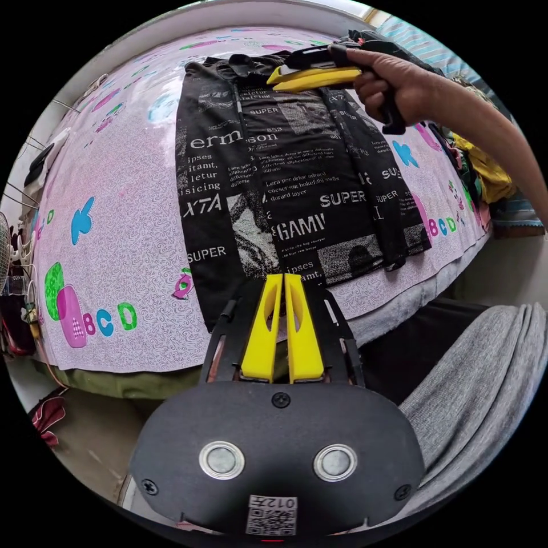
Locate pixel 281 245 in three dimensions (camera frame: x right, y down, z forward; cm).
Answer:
(0.7, -3.9, 18.8)

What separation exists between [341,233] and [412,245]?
0.486ft

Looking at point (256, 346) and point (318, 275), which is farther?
point (318, 275)

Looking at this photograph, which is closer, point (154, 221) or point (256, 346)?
point (256, 346)

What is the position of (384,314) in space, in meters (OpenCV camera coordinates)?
(0.168, 0.055, 0.210)

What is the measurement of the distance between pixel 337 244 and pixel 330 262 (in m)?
0.025

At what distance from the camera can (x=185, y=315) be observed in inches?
6.86

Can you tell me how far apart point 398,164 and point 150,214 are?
43.7 centimetres

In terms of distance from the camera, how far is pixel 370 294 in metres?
0.201

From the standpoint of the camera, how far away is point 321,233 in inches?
7.54

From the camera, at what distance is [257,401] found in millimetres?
46

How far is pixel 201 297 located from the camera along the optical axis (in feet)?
0.568

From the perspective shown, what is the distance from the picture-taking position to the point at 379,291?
0.669ft

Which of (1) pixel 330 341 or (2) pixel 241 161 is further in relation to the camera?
(2) pixel 241 161

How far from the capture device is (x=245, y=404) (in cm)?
4.5

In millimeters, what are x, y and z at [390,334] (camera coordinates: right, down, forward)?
(194, 94, 220)

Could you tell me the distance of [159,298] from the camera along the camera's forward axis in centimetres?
16.8

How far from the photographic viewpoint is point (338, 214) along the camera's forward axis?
19.2 centimetres

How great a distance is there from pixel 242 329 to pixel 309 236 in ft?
0.484

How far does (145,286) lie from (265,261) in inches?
6.22

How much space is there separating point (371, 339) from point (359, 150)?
1.009 ft
